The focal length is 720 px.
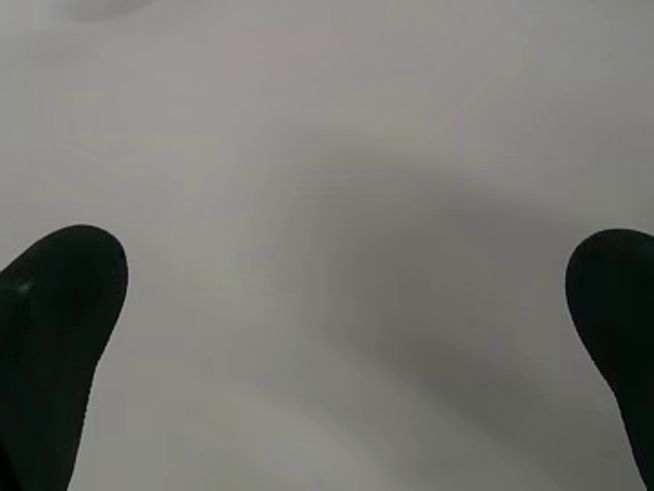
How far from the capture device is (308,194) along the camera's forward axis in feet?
0.490

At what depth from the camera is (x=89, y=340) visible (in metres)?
0.089

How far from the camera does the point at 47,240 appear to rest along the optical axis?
9.1 cm

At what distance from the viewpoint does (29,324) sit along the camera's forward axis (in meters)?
0.072

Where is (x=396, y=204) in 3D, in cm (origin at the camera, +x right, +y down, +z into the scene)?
(1.4, -0.8, 14.3)

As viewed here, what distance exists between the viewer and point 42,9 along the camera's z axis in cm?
19.8

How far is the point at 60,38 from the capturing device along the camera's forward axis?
190 millimetres

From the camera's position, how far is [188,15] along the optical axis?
0.603 ft

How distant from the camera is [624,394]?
0.091 metres

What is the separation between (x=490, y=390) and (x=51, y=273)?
0.220 feet

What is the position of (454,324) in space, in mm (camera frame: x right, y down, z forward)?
(22, 13, 123)

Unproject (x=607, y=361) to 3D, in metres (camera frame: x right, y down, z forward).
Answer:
(0.037, 0.015, 0.095)

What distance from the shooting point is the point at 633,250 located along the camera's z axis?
0.306ft
